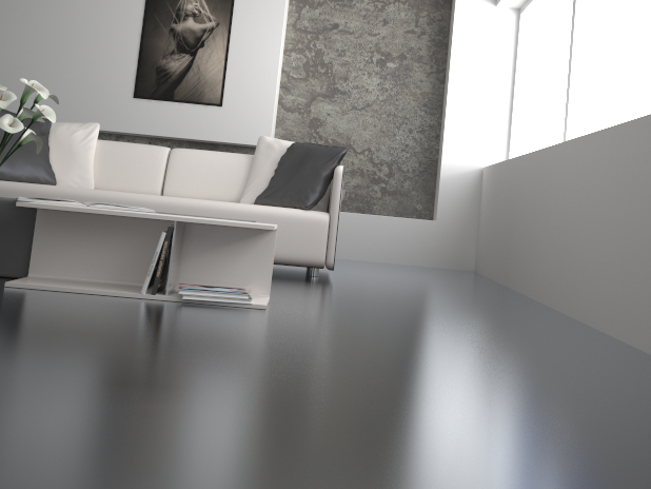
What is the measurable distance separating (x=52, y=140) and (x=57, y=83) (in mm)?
2103

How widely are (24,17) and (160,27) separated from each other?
1.14 m

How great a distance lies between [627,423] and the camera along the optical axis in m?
2.05

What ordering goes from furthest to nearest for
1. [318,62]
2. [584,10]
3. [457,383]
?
[318,62]
[584,10]
[457,383]

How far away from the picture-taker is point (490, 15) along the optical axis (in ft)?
25.3

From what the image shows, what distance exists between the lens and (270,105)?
25.5ft

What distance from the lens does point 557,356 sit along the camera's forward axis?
9.89ft

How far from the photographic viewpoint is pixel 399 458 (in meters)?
1.60

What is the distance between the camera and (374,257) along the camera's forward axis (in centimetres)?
781

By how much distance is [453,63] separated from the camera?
25.4 feet

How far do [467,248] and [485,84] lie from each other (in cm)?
139

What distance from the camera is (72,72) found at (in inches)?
308

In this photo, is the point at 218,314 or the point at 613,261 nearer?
the point at 218,314

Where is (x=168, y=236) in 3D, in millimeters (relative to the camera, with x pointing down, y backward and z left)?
(-35, -3588, 593)

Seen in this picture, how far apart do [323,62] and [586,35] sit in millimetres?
2934

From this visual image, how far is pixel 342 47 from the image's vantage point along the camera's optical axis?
8035 millimetres

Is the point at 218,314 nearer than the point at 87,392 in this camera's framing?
No

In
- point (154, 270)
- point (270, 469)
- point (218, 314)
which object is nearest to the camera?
point (270, 469)

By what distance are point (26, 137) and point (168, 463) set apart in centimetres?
252

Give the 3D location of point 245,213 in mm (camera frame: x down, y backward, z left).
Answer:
(-184, -5416, 456)

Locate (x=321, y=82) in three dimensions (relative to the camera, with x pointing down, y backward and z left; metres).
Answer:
(-1.41, -8.05, 0.04)

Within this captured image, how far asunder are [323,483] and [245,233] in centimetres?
250
